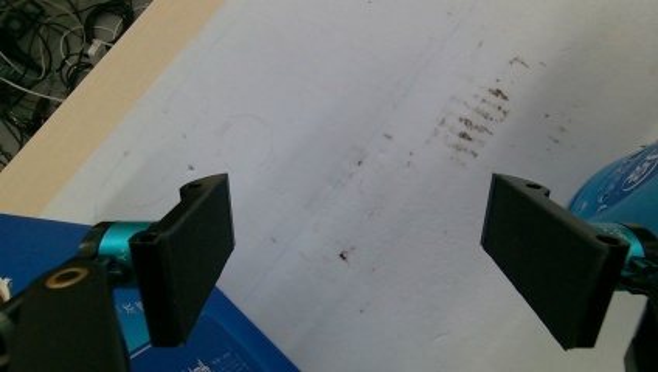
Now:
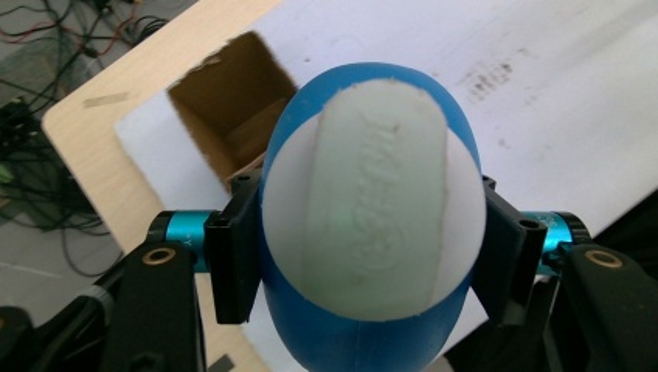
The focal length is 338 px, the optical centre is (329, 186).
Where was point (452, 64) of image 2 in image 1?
[411, 112]
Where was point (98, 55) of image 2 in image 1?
hidden
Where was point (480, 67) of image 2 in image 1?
[456, 105]
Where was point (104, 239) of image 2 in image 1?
out of view
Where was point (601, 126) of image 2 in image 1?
out of view
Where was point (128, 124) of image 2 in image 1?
out of view
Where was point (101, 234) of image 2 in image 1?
out of view
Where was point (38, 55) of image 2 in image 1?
out of view
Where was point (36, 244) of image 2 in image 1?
out of view
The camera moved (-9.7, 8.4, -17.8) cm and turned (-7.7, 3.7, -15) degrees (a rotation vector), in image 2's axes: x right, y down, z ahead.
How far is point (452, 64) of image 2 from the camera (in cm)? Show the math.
Same point in image 1: (411, 112)
Lens distortion: small
Corrected for the turn = (411, 112) rotated by (7.7, -3.7, 15) degrees = (413, 87)
Parallax in x = 413 − 452 = -39 px
Pixels from centre = 413 − 329 = 84 px
Depth = (focal length × move right − pixels from centre × move ahead) / parallax = (338 × (-9.7) − 84 × (-17.8)) / (-39) = (-3278.6 − (-1495.2)) / (-39) = -1783.4 / (-39) = 45.7 cm
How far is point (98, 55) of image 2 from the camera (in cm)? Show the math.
Same point in image 1: hidden, so can't triangulate
Depth ≈ 119.4 cm
